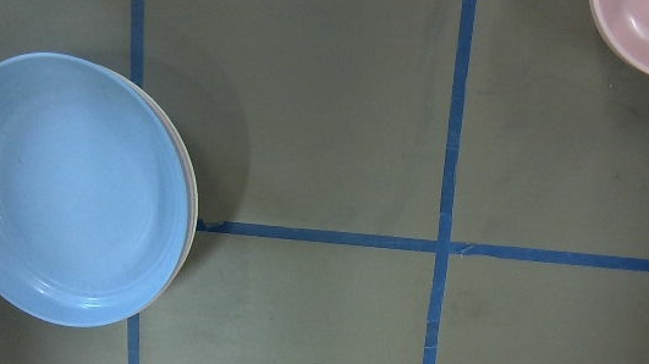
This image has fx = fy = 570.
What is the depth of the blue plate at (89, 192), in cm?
42.7
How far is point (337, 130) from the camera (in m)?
0.43
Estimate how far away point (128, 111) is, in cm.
42.5
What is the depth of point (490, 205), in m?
0.44
